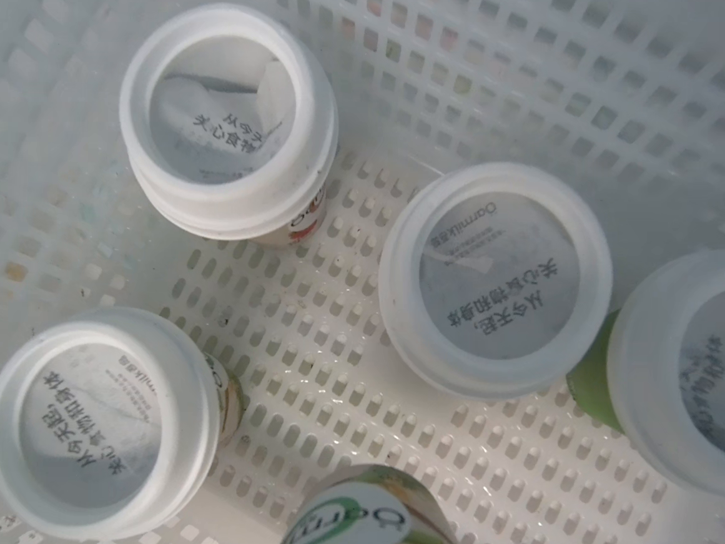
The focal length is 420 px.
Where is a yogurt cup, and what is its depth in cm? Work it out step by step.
Position in the image: (112, 411)
Edges: (15, 353), (190, 497)
Size in pixels = sqrt((190 - 15)**2 + (497 - 353)**2) = 227 px
Physical size ~ 7.2 cm
Depth = focal length * physical size / size in pixels = 420 * 7.2 / 227 = 13.3 cm
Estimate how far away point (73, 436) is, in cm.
14.4
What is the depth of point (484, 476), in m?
0.204
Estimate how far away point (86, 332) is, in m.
0.136
